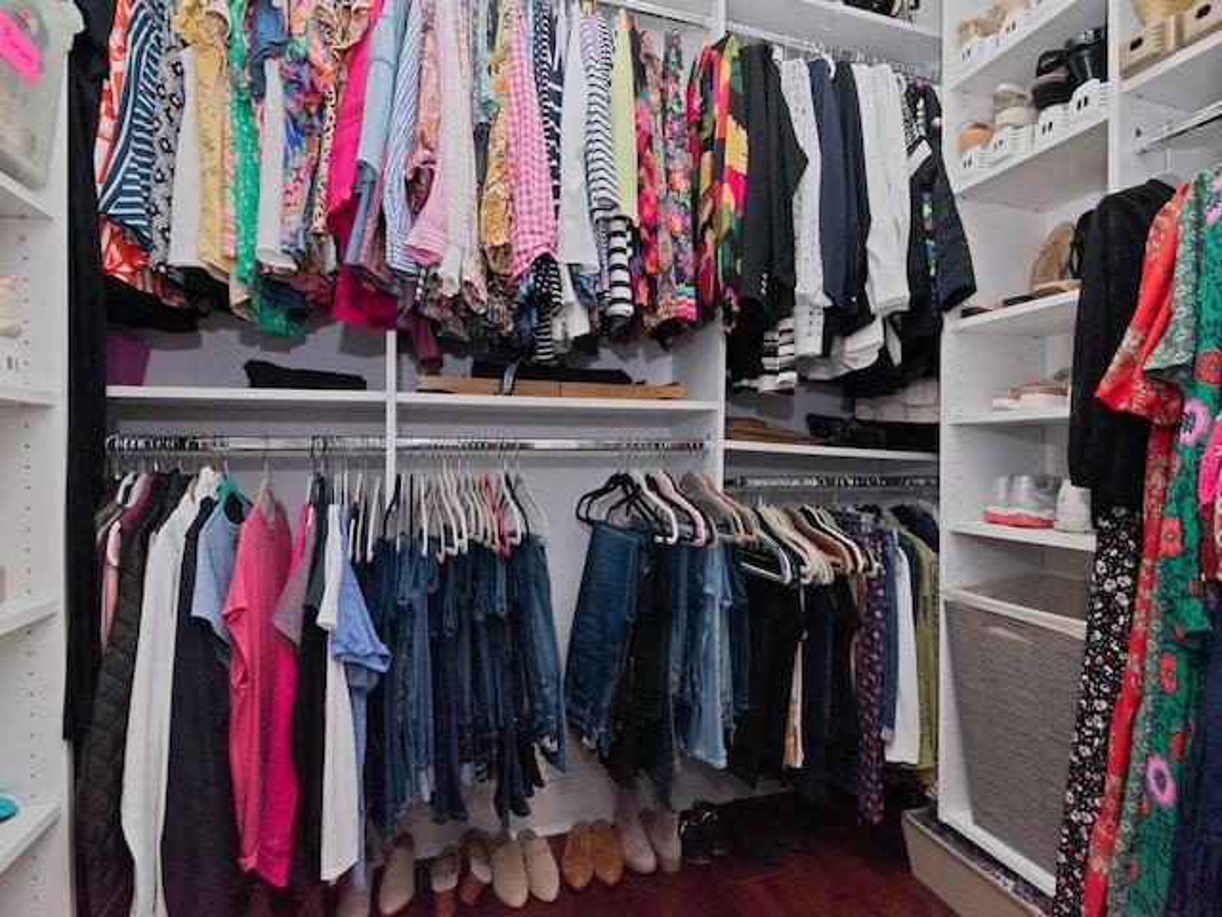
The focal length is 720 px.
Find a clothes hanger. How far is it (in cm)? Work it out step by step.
Location: (527, 505)
Edge pixels: (514, 470), (547, 541)
Span in pixels = √((547 − 514)² + (541 − 470)²) = 78 px
Real span ≈ 17.5 cm
Distance from the camera = focal length × real span ÷ span in pixels = 720 × 17.5 ÷ 78 = 161.5 cm
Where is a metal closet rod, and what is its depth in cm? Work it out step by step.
Location: (400, 446)
Edge pixels: (107, 446), (703, 446)
Span in pixels = 703 − 107 = 596 px
Real span ≈ 118.8 cm
Distance from the camera = focal length × real span ÷ span in pixels = 720 × 118.8 ÷ 596 = 143.5 cm
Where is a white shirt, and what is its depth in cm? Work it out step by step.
Location: (338, 725)
Edge pixels: (331, 507), (338, 877)
Span in pixels = √((338 − 331)² + (877 − 507)²) = 370 px
Real span ≈ 61.8 cm
Distance from the camera = focal length × real span ÷ span in pixels = 720 × 61.8 ÷ 370 = 120.3 cm
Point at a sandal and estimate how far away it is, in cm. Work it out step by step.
Location: (1054, 262)
Edge pixels: (1045, 295), (1064, 222)
Span in pixels = √((1064 − 1045)² + (295 − 222)²) = 75 px
Real span ≈ 15.4 cm
Distance from the camera = focal length × real span ÷ span in pixels = 720 × 15.4 ÷ 75 = 147.8 cm
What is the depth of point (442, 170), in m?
1.229
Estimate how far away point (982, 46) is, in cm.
150.5
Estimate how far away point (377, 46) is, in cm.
123.9
